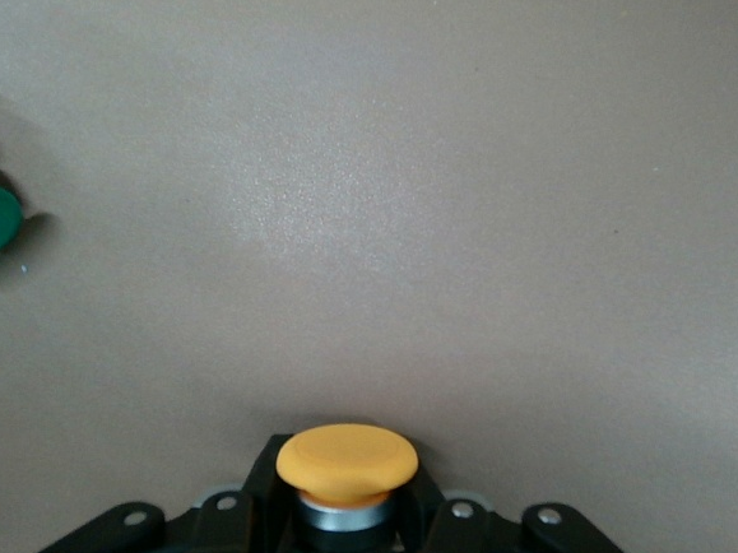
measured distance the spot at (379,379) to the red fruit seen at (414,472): red fruit not found
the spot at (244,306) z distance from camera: 166 mm
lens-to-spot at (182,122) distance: 172 mm
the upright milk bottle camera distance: not in this picture
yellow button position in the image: (347,469)
